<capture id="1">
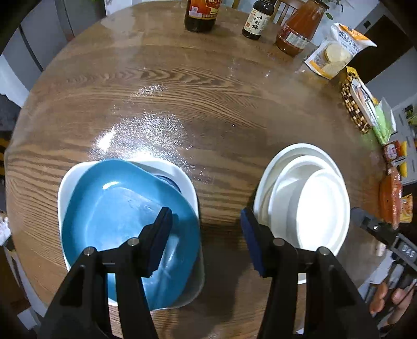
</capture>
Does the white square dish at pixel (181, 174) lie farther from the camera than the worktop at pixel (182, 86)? nope
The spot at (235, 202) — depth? Roughly 6.7 inches from the viewpoint.
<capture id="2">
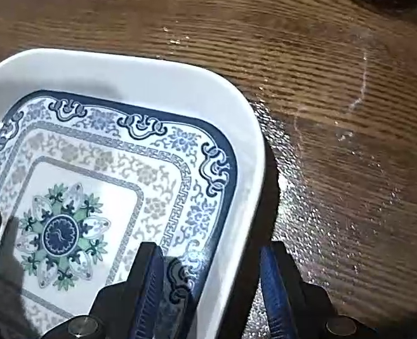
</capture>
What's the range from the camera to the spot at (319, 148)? 5.6 inches from the camera.
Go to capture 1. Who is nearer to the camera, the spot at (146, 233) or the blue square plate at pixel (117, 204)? Pretty sure it's the spot at (146, 233).
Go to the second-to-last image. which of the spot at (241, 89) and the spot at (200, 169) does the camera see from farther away The spot at (241, 89), it's more distant.
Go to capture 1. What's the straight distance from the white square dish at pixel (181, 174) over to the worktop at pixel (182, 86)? They're about 5.0 inches apart.
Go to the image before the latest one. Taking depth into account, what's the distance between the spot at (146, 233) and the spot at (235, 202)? Close to 4.2 inches.
